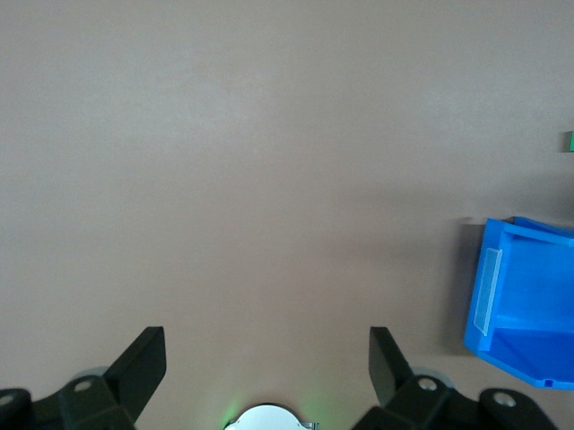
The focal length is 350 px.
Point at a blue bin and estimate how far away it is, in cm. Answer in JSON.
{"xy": [521, 315], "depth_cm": 65.6}
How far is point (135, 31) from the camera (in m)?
0.588
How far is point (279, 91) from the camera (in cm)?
59.8
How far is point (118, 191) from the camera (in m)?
0.647
